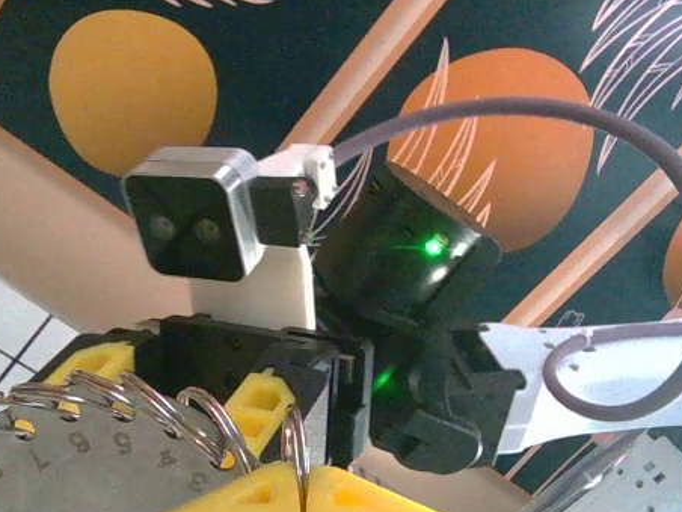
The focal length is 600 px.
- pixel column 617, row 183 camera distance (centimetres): 70.8
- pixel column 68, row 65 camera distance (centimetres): 60.7
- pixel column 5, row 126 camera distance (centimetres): 62.2
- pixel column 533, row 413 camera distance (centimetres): 33.1
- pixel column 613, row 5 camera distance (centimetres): 63.5
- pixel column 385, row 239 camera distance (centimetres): 27.2
